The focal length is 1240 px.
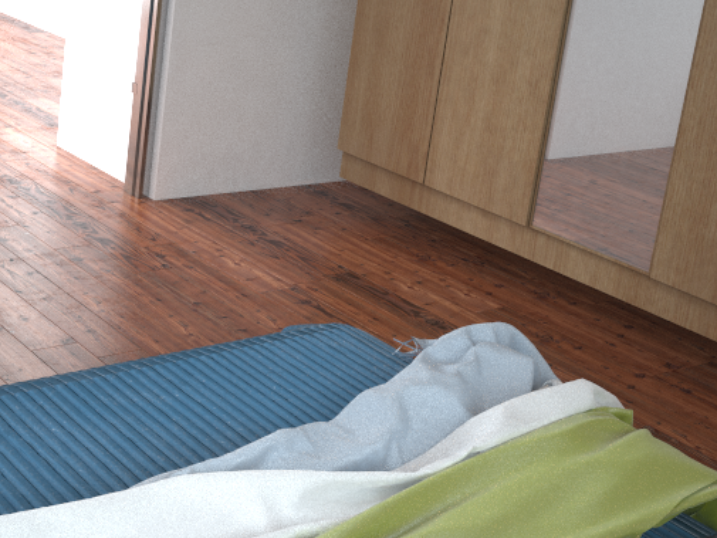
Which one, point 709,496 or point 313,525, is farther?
point 709,496

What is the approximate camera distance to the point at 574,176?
3728 mm

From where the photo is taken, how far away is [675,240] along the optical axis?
350cm

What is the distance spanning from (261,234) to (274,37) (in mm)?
781

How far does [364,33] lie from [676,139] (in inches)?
49.4

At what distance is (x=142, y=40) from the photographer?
4.17 m

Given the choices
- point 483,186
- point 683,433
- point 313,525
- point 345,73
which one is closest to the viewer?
point 313,525

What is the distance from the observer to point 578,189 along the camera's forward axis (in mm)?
3723

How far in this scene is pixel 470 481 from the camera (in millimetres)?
1990

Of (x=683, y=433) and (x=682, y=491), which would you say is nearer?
(x=682, y=491)

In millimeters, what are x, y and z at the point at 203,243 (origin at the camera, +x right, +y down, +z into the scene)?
(-497, -81, 3972)

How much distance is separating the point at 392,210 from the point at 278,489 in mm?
2829

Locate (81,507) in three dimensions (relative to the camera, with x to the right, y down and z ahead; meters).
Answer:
(-0.38, 0.33, 1.71)

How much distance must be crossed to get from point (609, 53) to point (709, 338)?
0.91 meters

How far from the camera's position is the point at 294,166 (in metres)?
4.72

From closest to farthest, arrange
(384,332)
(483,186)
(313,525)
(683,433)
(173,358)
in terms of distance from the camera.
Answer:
(313,525) → (173,358) → (683,433) → (384,332) → (483,186)

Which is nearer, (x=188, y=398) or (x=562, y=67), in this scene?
(x=188, y=398)

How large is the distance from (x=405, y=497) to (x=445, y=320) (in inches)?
70.6

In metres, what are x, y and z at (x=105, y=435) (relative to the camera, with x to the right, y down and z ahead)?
(-0.42, 0.28, 2.08)

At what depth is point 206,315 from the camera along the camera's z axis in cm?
342

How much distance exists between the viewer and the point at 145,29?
4.15 metres

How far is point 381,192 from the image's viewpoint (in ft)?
14.3

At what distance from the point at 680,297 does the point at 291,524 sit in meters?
1.98
